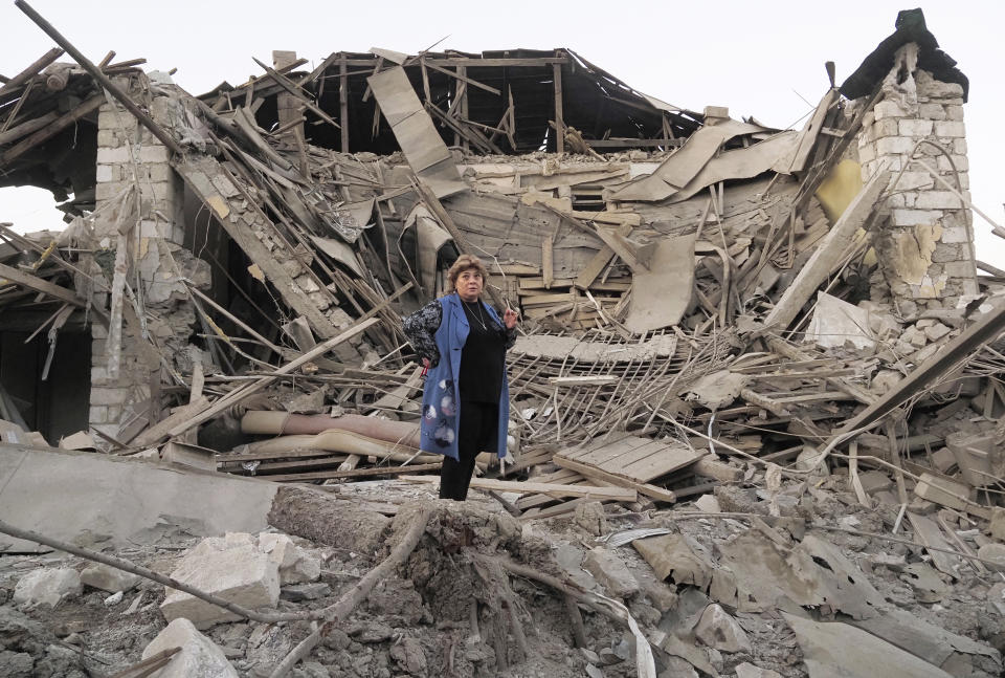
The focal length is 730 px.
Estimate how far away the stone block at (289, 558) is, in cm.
277.1
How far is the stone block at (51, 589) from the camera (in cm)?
254.9
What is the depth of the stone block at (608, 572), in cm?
353.5
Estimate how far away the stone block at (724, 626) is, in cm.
336.7
